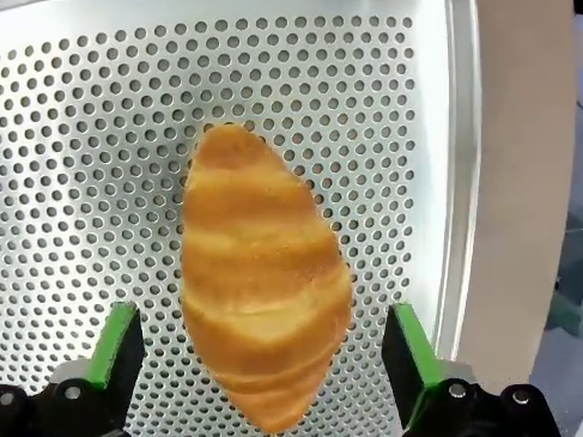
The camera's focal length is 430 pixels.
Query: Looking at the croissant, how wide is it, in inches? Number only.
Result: 2.6
